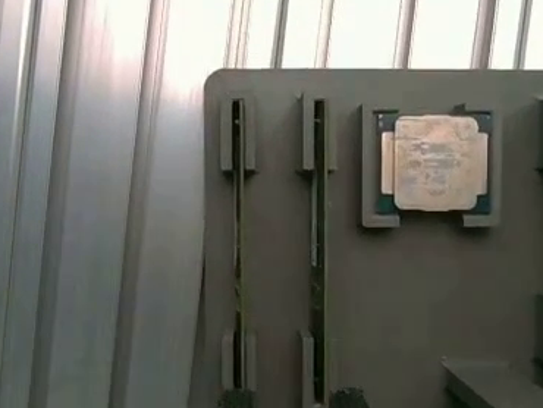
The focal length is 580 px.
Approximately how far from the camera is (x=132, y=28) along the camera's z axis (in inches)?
11.16

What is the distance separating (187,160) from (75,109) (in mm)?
60

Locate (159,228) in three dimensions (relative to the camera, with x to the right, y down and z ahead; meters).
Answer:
(-0.055, 0.012, 0.282)

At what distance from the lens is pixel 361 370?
27.8 cm

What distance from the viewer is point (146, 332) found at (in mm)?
282

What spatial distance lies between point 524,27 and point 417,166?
0.095 meters

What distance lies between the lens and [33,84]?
0.282 metres

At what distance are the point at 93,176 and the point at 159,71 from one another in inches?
2.40

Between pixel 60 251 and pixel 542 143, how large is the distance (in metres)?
0.239

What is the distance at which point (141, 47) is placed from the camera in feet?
0.930

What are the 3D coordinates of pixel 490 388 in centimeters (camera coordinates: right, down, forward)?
(9.6, 8.0, 25.0)

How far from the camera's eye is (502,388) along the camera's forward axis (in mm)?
249

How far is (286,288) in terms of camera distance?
27.6 centimetres

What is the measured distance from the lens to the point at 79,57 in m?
0.282

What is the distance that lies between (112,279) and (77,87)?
3.77 inches

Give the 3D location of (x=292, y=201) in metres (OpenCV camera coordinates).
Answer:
(0.010, -0.001, 0.277)

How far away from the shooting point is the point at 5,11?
0.281m

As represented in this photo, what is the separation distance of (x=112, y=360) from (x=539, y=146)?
233mm
